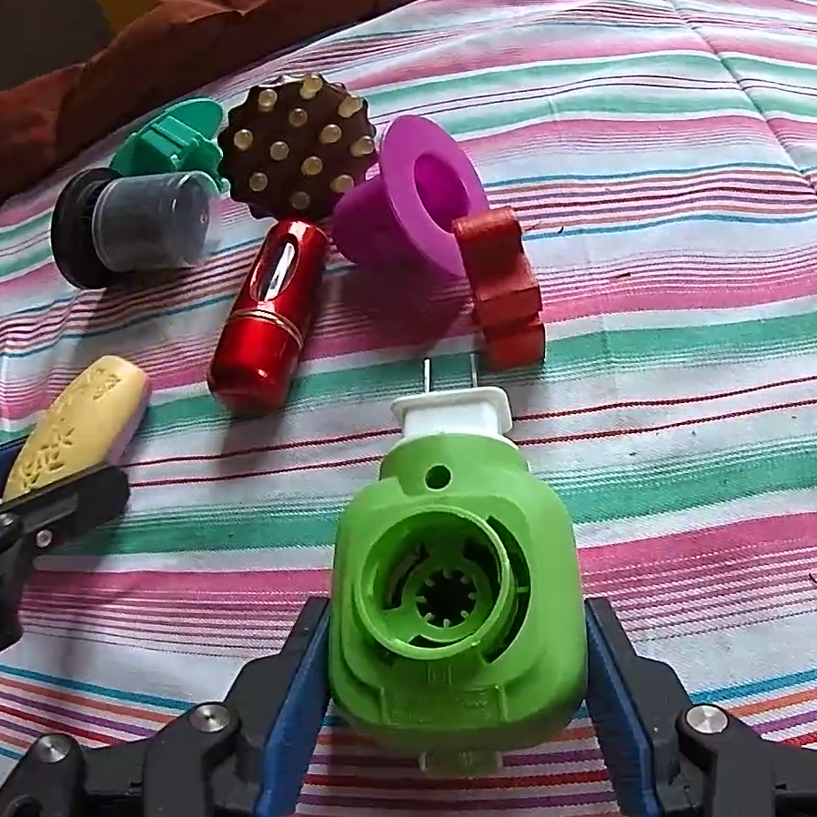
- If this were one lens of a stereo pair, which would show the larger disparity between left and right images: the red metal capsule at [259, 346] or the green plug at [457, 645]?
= the green plug
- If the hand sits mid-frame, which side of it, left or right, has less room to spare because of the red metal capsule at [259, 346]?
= left
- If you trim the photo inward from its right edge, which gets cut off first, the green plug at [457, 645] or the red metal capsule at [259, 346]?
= the green plug
